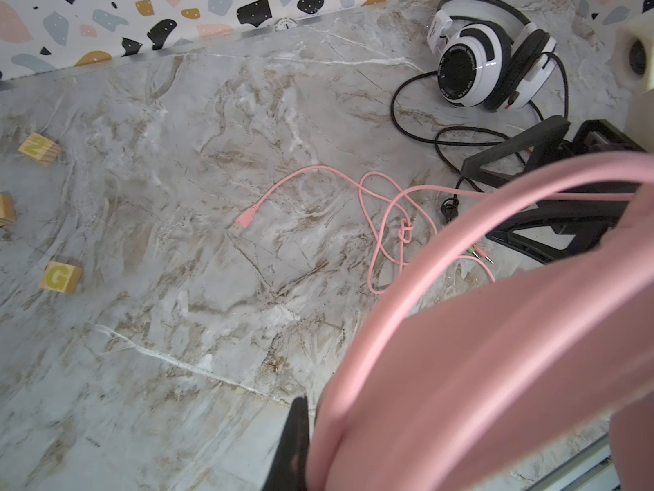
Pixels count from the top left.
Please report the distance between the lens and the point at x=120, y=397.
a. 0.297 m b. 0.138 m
a
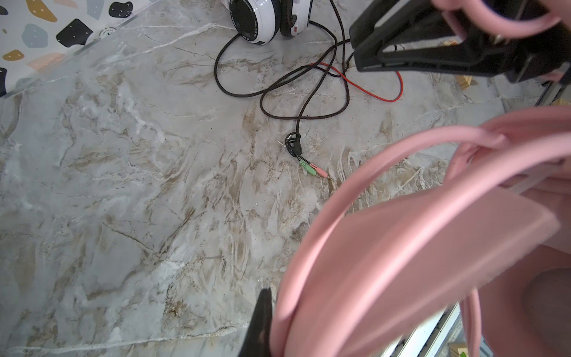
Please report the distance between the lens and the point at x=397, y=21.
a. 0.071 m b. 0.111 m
b
